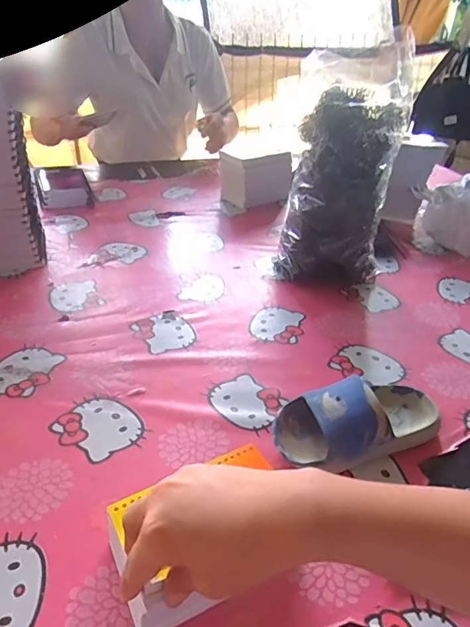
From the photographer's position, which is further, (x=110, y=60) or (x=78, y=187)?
(x=110, y=60)

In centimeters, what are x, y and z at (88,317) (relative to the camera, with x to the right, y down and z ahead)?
(-19.5, 0.6, 61.9)

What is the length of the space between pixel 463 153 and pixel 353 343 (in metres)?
1.806

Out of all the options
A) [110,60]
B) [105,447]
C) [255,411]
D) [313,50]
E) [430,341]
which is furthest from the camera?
[313,50]

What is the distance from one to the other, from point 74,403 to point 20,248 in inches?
12.78

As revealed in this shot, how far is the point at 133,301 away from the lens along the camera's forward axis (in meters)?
0.663

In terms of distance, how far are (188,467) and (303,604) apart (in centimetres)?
15.4

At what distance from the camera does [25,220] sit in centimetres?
68.7

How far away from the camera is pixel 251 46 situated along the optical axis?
68.36 inches

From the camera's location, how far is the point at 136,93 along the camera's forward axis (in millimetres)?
1233

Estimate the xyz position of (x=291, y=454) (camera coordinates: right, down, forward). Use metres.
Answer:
(0.053, 0.132, 0.435)

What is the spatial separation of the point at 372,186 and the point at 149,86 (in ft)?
2.728

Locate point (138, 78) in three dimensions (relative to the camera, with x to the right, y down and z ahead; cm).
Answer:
(-25.1, -61.1, 120.7)

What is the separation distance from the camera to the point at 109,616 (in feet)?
1.073

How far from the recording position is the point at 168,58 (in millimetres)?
1225

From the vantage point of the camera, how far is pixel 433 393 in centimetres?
53.2

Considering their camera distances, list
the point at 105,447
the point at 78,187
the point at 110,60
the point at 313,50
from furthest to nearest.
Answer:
the point at 313,50 > the point at 110,60 > the point at 78,187 > the point at 105,447

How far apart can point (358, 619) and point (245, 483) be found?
16.7 cm

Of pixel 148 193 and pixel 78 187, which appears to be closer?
pixel 78 187

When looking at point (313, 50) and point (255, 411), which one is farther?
point (313, 50)

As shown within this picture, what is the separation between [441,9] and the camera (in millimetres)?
2288

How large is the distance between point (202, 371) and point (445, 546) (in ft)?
1.087

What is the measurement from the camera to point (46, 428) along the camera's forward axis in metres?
0.462
